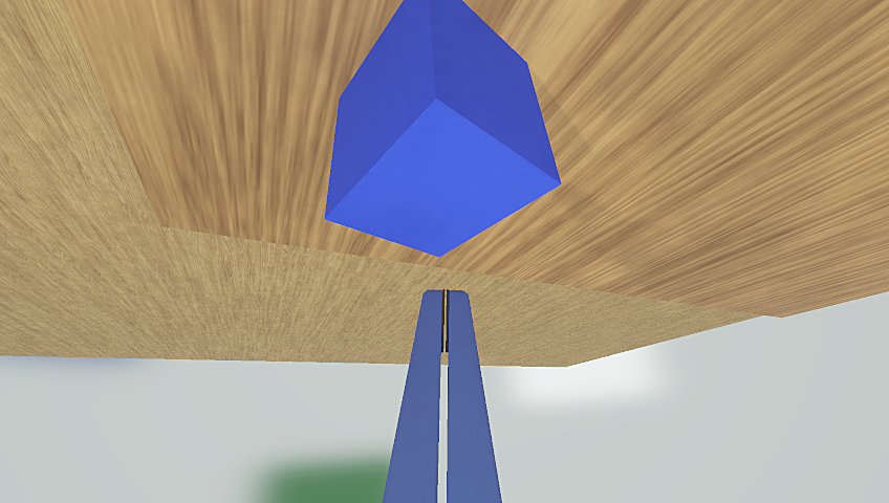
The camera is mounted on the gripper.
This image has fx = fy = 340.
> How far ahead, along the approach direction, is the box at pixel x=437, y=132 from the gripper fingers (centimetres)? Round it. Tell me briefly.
Around 4 centimetres forward.
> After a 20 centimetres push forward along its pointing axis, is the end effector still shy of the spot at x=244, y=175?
Nope
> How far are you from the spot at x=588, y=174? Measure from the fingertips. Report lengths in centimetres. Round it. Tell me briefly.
About 22 centimetres from the spot at x=588, y=174.
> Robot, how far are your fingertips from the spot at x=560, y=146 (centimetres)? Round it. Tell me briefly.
Something like 18 centimetres.
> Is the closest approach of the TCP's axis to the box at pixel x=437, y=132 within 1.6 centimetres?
Nope
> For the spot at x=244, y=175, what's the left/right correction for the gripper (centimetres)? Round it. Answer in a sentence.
That's 15 centimetres left.
